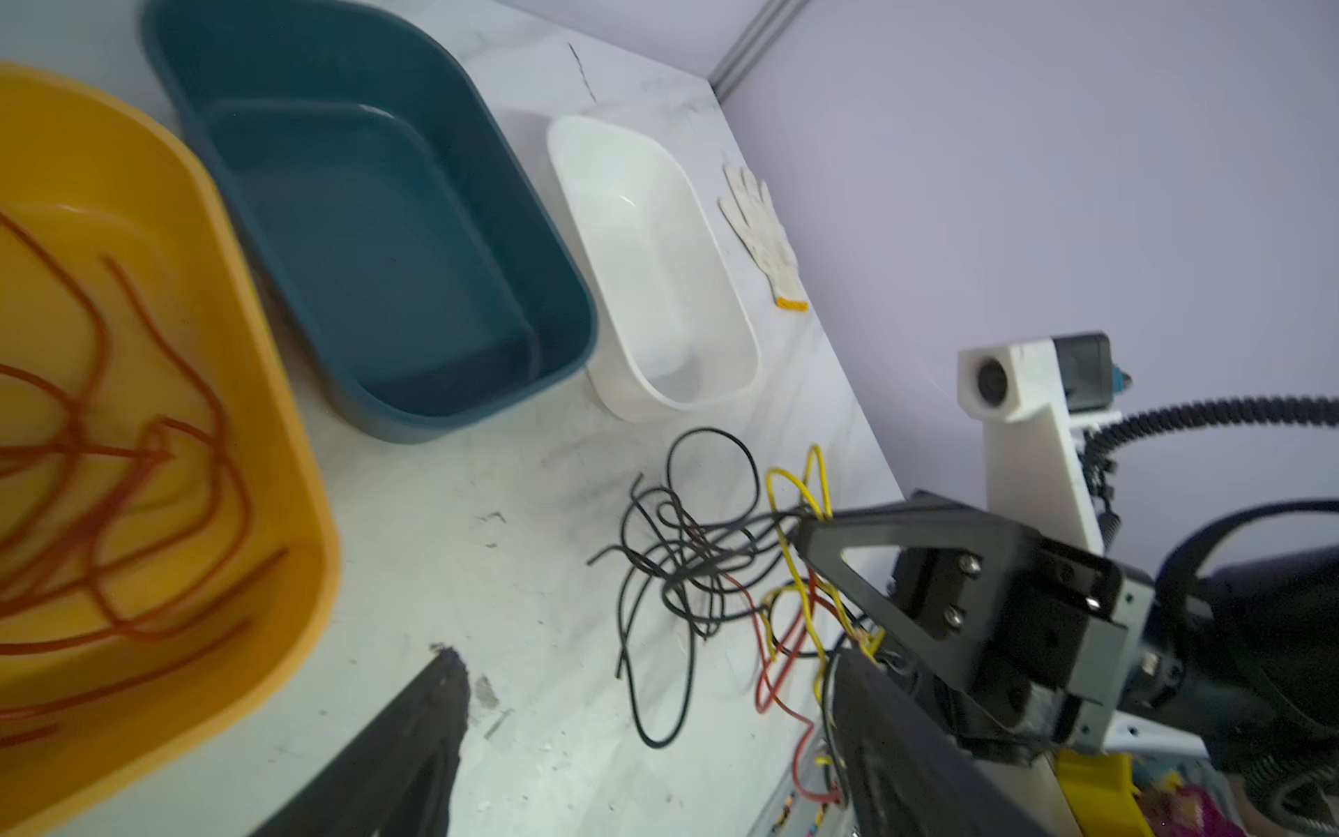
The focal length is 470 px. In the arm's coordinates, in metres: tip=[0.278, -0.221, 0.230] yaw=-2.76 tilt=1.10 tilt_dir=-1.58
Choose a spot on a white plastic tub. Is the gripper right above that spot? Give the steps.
White plastic tub: pixel (676, 350)
Where the gripper would land: (404, 691)
Error right in the picture ≈ 0.179 m
Error up in the picture ≈ 0.273 m
Picture right, in the arm's axes = (cos(yaw), sin(yaw)) = (cos(-2.76), sin(-2.76)) = (-0.928, -0.372)
Picture up, in the arm's axes = (-sin(yaw), cos(yaw)) = (0.372, -0.928)
Move = error right · picture right + error up · picture up = 0.179 · (-0.928, -0.372) + 0.273 · (0.372, -0.928) = (-0.065, -0.320) m
New position = tip + move = (0.278, -0.221) + (-0.065, -0.320) = (0.213, -0.541) m
Distance to move = √((-0.065)² + (-0.320)²) = 0.327 m
Lined up (within 0.02 m)? 0.327 ≥ 0.02, so no
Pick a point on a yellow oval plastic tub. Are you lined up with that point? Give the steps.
Yellow oval plastic tub: pixel (104, 187)
Where the gripper would land: (404, 691)
Error right in the picture ≈ -0.178 m
Error up in the picture ≈ 0.188 m
Picture right, in the arm's axes = (cos(yaw), sin(yaw)) = (cos(-2.76), sin(-2.76)) = (-0.928, -0.372)
Picture up, in the arm's axes = (-sin(yaw), cos(yaw)) = (0.372, -0.928)
Move = error right · picture right + error up · picture up = -0.178 · (-0.928, -0.372) + 0.188 · (0.372, -0.928) = (0.235, -0.108) m
New position = tip + move = (0.278, -0.221) + (0.235, -0.108) = (0.513, -0.329) m
Distance to move = √(0.235² + (-0.108)²) = 0.259 m
Lined up (within 0.02 m)? 0.259 ≥ 0.02, so no
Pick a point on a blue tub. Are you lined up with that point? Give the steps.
Blue tub: pixel (402, 239)
Where the gripper would land: (404, 691)
Error right in the picture ≈ -0.064 m
Error up in the picture ≈ 0.250 m
Picture right, in the arm's axes = (cos(yaw), sin(yaw)) = (cos(-2.76), sin(-2.76)) = (-0.928, -0.372)
Picture up, in the arm's axes = (-sin(yaw), cos(yaw)) = (0.372, -0.928)
Move = error right · picture right + error up · picture up = -0.064 · (-0.928, -0.372) + 0.250 · (0.372, -0.928) = (0.152, -0.208) m
New position = tip + move = (0.278, -0.221) + (0.152, -0.208) = (0.430, -0.429) m
Distance to move = √(0.152² + (-0.208)²) = 0.258 m
Lined up (within 0.02 m)? 0.258 ≥ 0.02, so no
